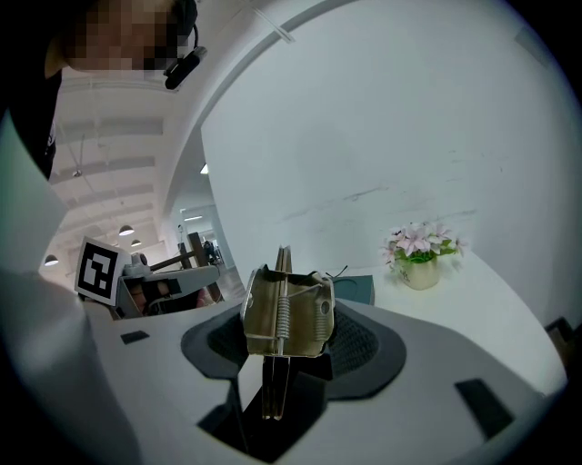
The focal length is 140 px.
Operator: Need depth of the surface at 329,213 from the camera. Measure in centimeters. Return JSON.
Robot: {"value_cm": 53.6}
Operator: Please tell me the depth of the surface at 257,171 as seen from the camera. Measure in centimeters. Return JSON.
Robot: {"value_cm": 68.9}
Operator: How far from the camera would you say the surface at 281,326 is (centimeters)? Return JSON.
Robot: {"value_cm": 8.6}
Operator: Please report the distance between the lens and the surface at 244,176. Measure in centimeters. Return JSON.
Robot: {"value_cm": 75.9}
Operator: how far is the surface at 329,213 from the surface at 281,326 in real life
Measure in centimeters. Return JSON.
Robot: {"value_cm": 49.5}
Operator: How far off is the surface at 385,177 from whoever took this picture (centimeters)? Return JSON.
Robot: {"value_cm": 39.3}
